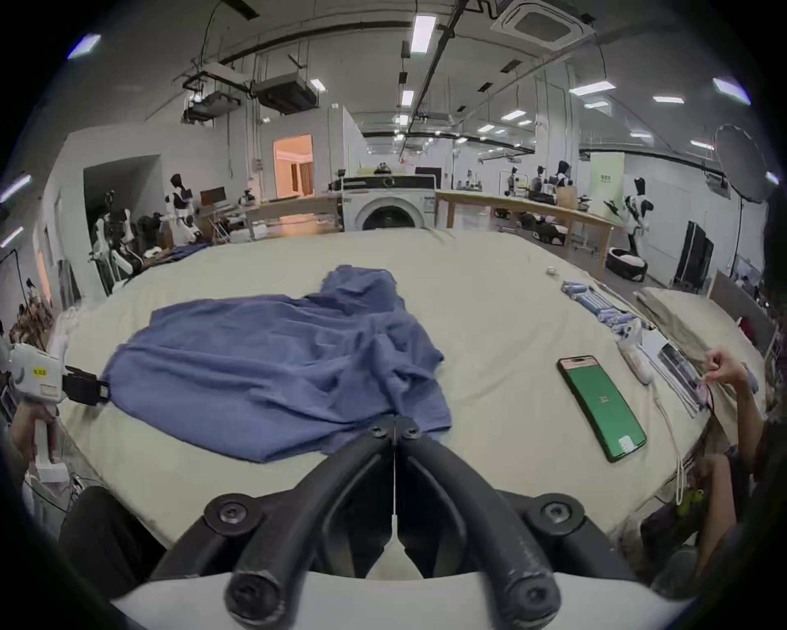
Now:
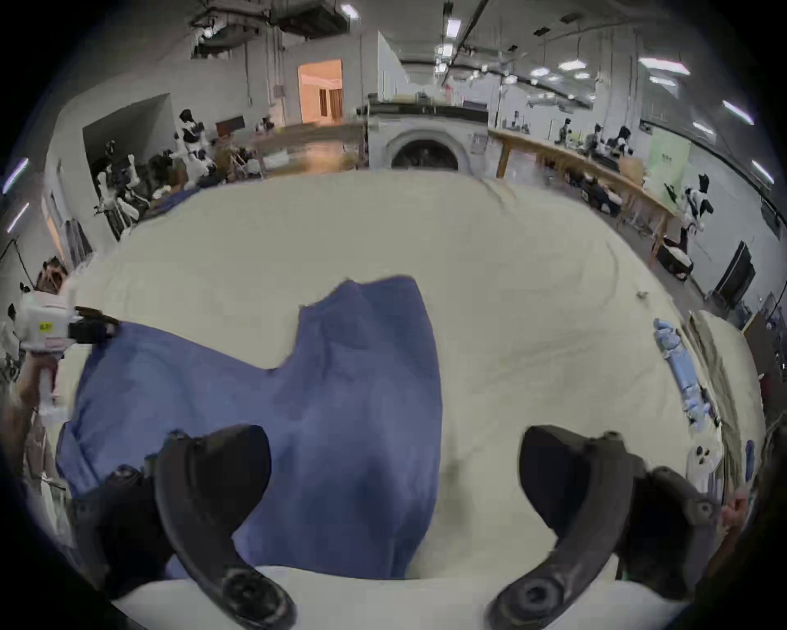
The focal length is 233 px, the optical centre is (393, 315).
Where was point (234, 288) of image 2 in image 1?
[269, 283]
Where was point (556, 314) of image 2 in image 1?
[465, 279]
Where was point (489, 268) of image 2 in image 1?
[422, 266]
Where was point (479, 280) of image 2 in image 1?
[415, 270]
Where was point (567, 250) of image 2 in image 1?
[483, 255]
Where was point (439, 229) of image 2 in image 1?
[393, 254]
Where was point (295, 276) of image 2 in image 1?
[309, 276]
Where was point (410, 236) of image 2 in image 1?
[375, 257]
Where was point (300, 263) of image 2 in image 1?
[311, 271]
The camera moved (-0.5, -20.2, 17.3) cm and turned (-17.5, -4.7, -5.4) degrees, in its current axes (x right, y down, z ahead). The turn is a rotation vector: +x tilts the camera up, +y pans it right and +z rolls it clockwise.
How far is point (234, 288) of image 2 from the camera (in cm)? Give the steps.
In image 1: (269, 283)
Lens distortion: too large to triangulate
Depth ≈ 27.6 cm
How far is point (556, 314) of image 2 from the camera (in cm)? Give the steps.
In image 1: (465, 279)
Lens distortion: too large to triangulate
Depth ≈ 25.6 cm
